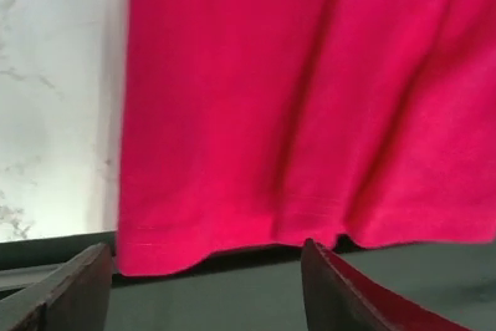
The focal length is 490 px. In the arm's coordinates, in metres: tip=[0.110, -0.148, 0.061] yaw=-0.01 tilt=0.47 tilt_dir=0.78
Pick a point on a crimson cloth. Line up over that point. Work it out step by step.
Crimson cloth: pixel (352, 64)
Where the gripper would land: (161, 183)
Error right in the image ~ 0.079 m
Error up in the image ~ 0.039 m
Image right, in the arm's axes = (cos(yaw), sin(yaw)) = (cos(-0.01), sin(-0.01)) = (1.000, -0.010)
Image up, in the arm's axes = (-sin(yaw), cos(yaw)) = (0.010, 1.000)
Move = error right * image right + error up * image up = 0.079 * (1.000, -0.010) + 0.039 * (0.010, 1.000) = (0.079, 0.038) m
Goal = tip + move = (0.110, -0.148) + (0.079, 0.038) = (0.189, -0.110) m
Distance to move = sqrt(0.079**2 + 0.038**2) = 0.088 m
Lined up before the move (within 0.02 m)? 0.088 >= 0.02, so no
